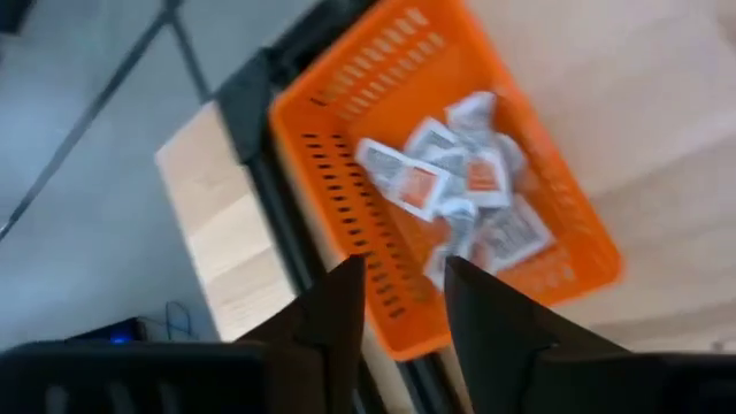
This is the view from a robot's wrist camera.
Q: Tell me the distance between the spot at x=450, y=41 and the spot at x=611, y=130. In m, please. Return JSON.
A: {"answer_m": 0.094}
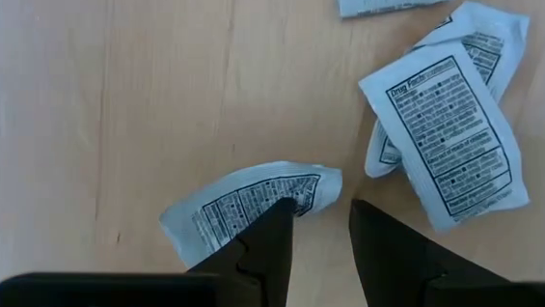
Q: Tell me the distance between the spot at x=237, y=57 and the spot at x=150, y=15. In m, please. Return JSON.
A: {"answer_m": 0.034}
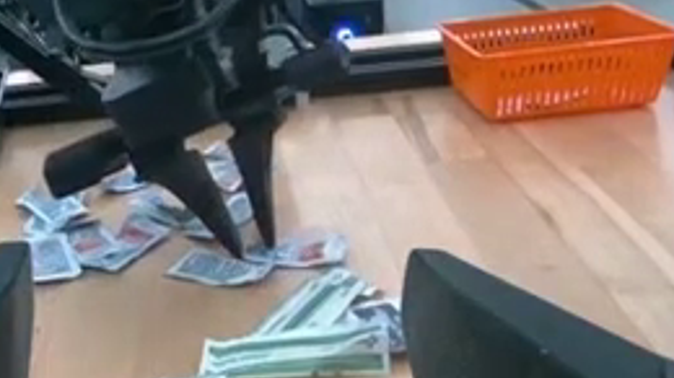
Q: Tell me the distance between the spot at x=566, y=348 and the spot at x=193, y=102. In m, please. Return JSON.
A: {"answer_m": 0.374}
